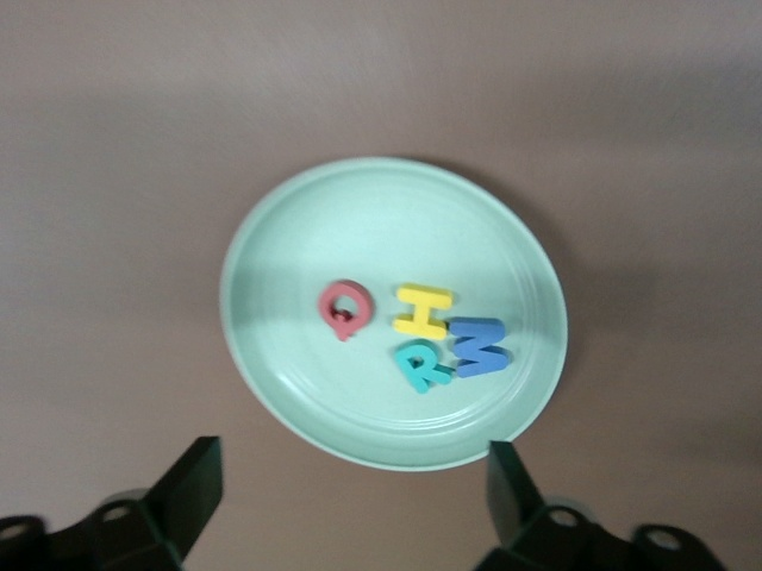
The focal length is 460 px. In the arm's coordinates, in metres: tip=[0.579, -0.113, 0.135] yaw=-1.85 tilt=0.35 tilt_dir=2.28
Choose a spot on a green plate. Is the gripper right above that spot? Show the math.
Green plate: pixel (379, 223)
Going straight down, the gripper lands at: (406, 321)
Gap right in the image ≈ -0.017 m
Gap up in the image ≈ 0.058 m
Image right, in the arm's axes = (cos(yaw), sin(yaw)) = (cos(-1.85), sin(-1.85)) = (-0.276, -0.961)
Image up, in the arm's axes = (-sin(yaw), cos(yaw)) = (0.961, -0.276)
Move = gap right × image right + gap up × image up = -0.017 × (-0.276, -0.961) + 0.058 × (0.961, -0.276) = (0.060, 0.000) m
New position = tip + move = (0.579, -0.113) + (0.060, 0.000) = (0.639, -0.113) m
Distance to move = √(0.060² + 0.000²) = 0.060 m
Lined up (within 0.02 m)? 0.060 ≥ 0.02, so no
